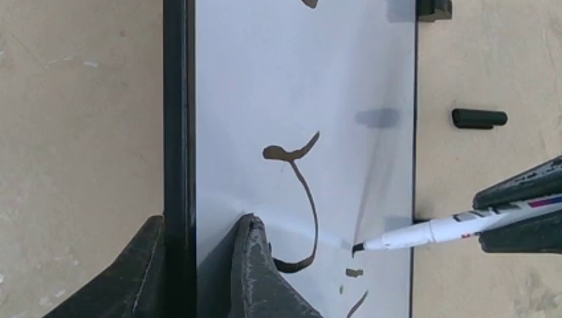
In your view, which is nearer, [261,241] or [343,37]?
[261,241]

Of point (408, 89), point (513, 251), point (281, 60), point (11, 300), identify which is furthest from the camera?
point (408, 89)

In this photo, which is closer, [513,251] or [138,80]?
[513,251]

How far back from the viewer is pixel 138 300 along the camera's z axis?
0.09 meters

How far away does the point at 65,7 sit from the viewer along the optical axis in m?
0.33

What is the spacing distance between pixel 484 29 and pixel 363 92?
207 millimetres

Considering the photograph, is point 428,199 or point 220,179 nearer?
point 220,179

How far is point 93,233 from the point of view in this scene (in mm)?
344

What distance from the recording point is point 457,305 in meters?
0.44

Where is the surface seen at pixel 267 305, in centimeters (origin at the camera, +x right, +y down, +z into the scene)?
(-0.2, 2.3, 9.0)

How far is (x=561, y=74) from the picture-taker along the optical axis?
0.45 metres

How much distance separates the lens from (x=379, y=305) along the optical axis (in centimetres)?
31.2

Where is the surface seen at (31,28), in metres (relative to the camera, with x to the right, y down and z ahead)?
(-0.148, -0.077, 0.323)

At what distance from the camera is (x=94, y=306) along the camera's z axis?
0.09m

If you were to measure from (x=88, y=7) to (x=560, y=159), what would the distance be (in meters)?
0.26

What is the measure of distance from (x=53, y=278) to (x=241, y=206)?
0.24m

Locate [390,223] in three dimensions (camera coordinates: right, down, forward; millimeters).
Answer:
(62, 37, 335)

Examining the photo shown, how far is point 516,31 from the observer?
1.431ft

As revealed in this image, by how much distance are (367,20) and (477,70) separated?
0.628 ft

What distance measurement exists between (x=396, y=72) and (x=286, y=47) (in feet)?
0.59

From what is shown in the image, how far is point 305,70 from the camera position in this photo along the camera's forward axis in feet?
0.62

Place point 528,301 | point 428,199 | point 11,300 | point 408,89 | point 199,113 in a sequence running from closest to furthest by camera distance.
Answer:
point 199,113
point 11,300
point 408,89
point 428,199
point 528,301

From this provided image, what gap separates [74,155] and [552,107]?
35.4 cm
